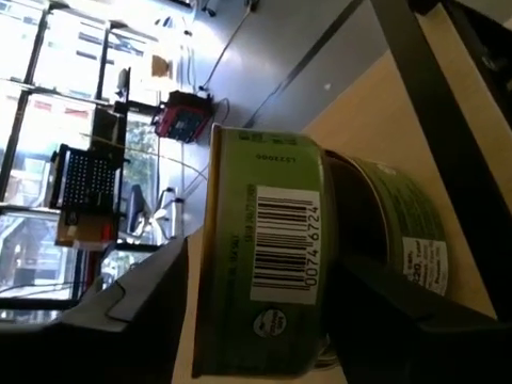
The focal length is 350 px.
Q1. Which way in the onboard image, up or down, gets the tool pointing at the green-labelled tin at (271, 246)? Reply in plain English.
A1. As shown by the wrist cam, the gripper reaches the green-labelled tin at (271, 246) in aim by moving up.

Q2. My fingers vs the green-labelled tin at (271, 246): how far apart, left to right? Reply in plain English.
A2. In the left-right direction, the green-labelled tin at (271, 246) is displaced from the claw by 0.1 inches right.

Q3. distance from camera to the green-labelled tin at (271, 246)? Reply in plain English.
A3. The green-labelled tin at (271, 246) appears at a camera distance of 3.3 inches.

